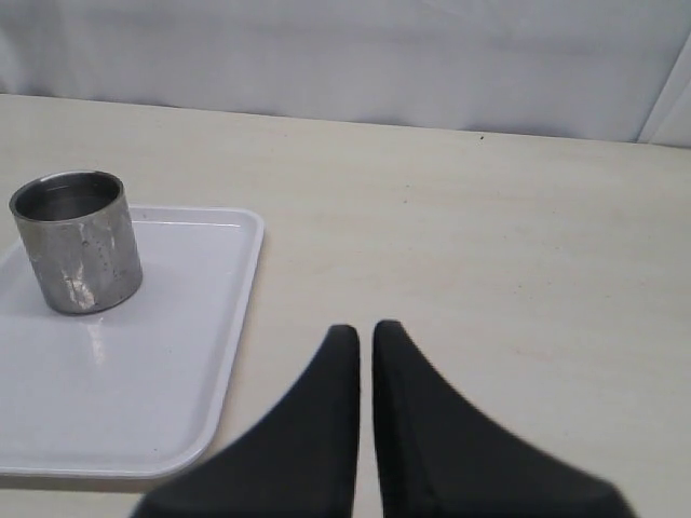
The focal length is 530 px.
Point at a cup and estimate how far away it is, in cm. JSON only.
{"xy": [79, 241], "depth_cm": 36.0}
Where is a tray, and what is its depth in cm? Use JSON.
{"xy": [131, 378], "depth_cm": 34.3}
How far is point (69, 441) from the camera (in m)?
0.303
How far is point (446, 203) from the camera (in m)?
0.550
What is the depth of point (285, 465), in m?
0.064
